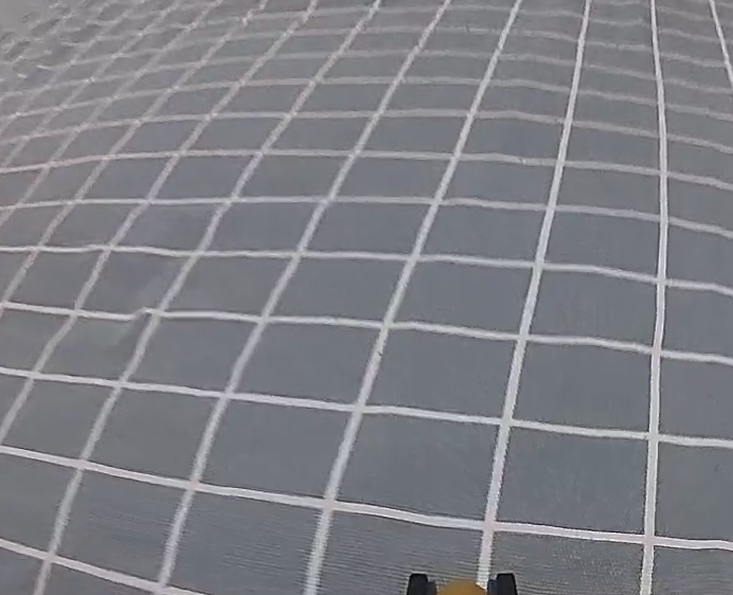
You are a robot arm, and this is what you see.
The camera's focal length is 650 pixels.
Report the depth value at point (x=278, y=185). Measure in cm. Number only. 31.7
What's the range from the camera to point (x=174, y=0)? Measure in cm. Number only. 53.9
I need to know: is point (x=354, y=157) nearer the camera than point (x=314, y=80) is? Yes.
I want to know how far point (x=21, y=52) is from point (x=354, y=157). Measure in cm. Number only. 44.7
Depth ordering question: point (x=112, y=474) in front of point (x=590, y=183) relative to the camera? Yes.
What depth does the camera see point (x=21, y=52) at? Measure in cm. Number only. 55.2
